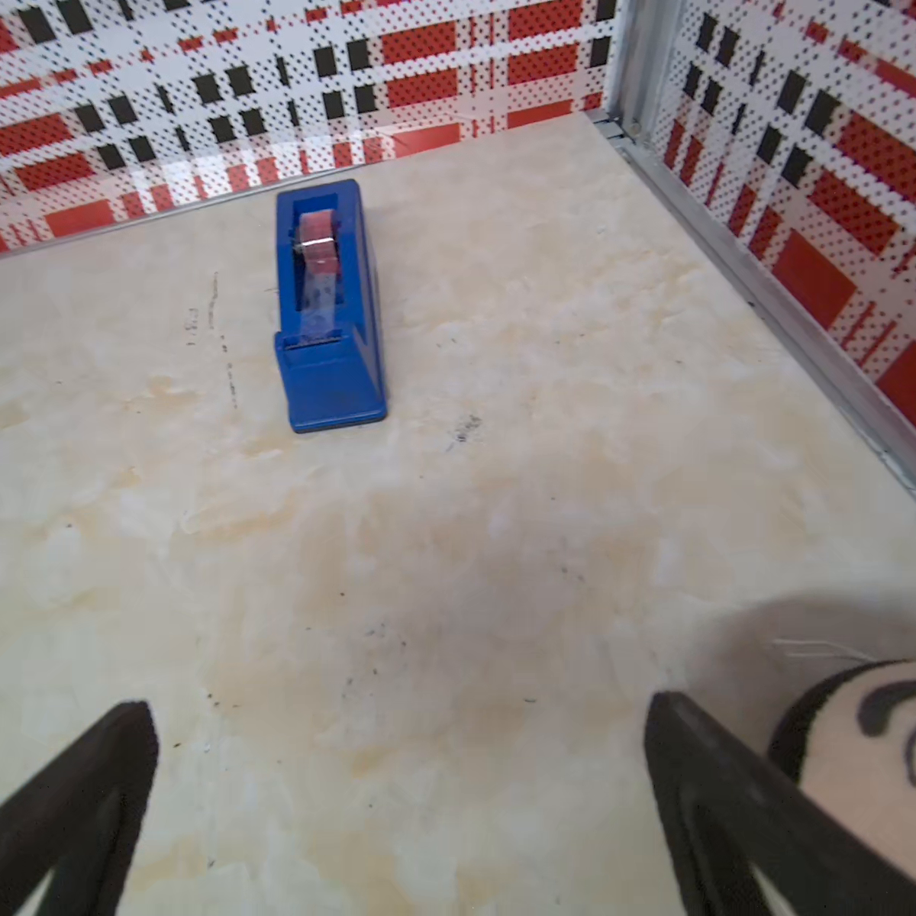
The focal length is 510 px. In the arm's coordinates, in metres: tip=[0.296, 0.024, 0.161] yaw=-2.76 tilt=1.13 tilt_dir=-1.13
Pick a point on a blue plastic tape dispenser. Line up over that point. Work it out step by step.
Blue plastic tape dispenser: at (330, 364)
Going straight down, the gripper lands at: (448, 819)
Offset right in the picture ≈ -0.050 m
Offset up in the picture ≈ 0.192 m
Picture right, in the arm's axes = (cos(yaw), sin(yaw)) = (cos(-2.76), sin(-2.76)) = (-0.928, -0.372)
Picture up, in the arm's axes = (-sin(yaw), cos(yaw)) = (0.372, -0.928)
Move = offset right × picture right + offset up × picture up = -0.050 × (-0.928, -0.372) + 0.192 × (0.372, -0.928) = (0.118, -0.160) m
Target = tip + move = (0.296, 0.024) + (0.118, -0.160) = (0.414, -0.136) m
Length of the move = √(0.118² + (-0.160)²) = 0.199 m
Already lined up (within 0.02 m)? 0.199 ≥ 0.02, so no
